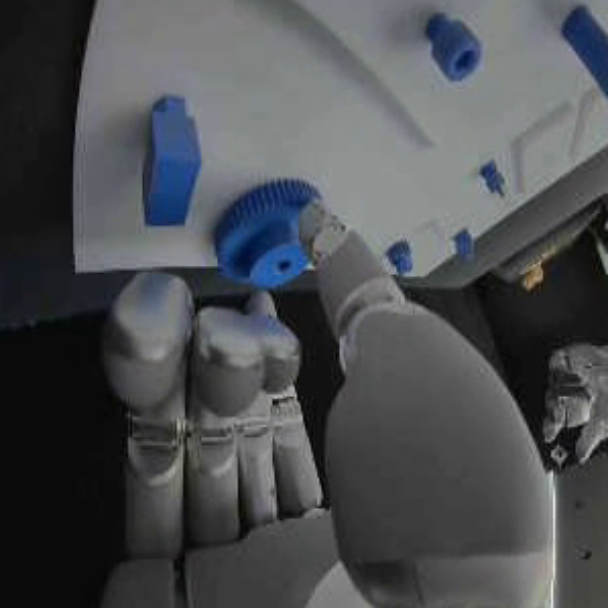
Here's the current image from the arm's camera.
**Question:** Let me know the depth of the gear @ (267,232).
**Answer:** 4.9 in

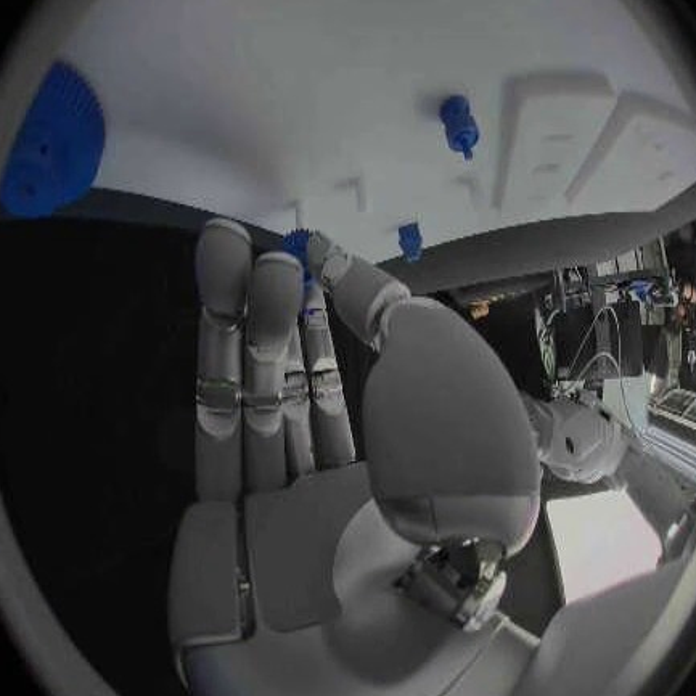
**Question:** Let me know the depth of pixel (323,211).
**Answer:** 5.4 in

